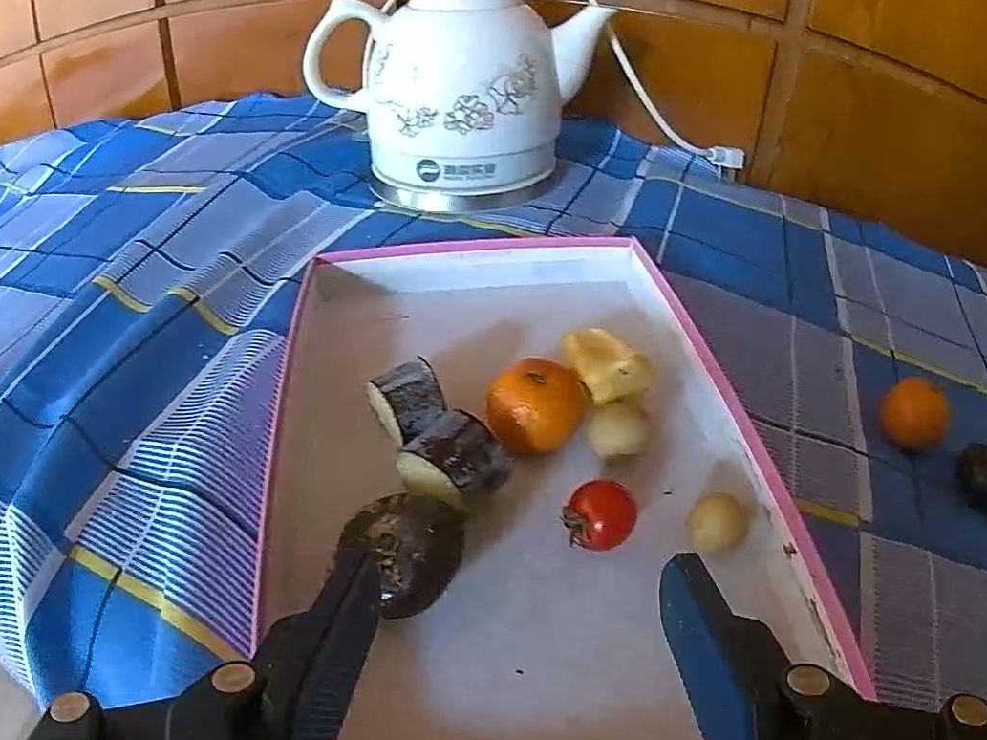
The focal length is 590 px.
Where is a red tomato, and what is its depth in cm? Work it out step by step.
Location: (599, 515)
Endpoints: (566, 528), (634, 501)
Apparent size = √((634 - 566)² + (528 - 501)²) = 73 px
Real size ≈ 2.7 cm
Depth = focal length · real size / apparent size = 590 · 2.7 / 73 = 21.8 cm
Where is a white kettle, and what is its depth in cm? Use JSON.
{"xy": [466, 75], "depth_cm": 34.8}
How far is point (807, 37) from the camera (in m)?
0.413
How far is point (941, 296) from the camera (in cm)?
39.9
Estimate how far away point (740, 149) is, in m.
0.494
